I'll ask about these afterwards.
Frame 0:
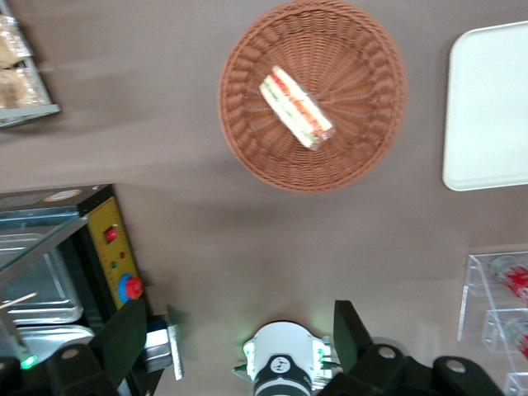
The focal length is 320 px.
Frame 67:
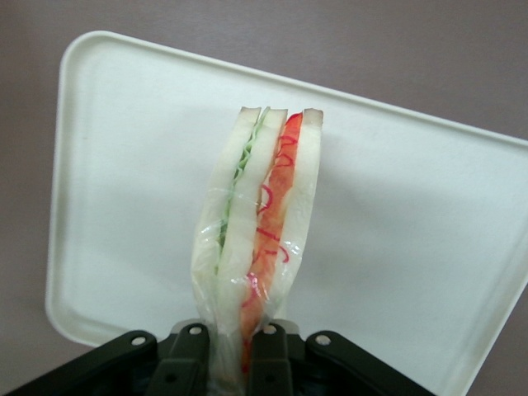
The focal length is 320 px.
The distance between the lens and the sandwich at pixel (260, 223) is 132 millimetres.
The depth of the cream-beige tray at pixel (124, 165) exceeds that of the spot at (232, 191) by 117 millimetres.
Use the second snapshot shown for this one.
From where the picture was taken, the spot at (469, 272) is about 255 millimetres away.
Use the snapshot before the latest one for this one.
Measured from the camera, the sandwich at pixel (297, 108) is 465 millimetres away.
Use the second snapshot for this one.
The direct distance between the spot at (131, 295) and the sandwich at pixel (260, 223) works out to 211 millimetres.
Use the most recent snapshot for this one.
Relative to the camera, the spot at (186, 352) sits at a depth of 103 millimetres.
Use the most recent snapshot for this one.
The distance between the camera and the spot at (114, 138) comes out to 252 millimetres.
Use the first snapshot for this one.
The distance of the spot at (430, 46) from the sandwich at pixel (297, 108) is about 248 millimetres.
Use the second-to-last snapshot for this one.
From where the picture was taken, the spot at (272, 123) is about 563 millimetres away.
